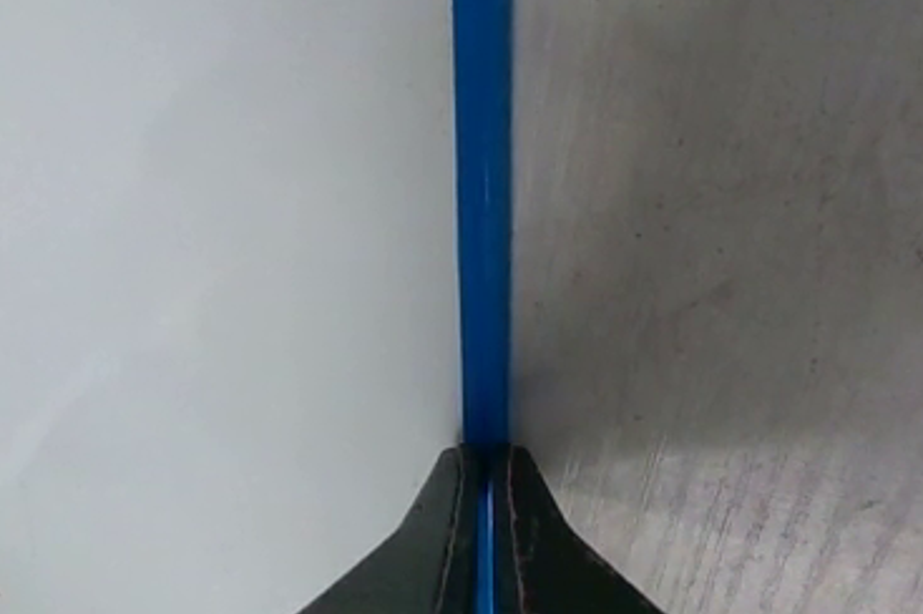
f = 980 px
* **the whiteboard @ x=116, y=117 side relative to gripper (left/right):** left
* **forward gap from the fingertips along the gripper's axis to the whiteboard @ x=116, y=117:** 4 cm
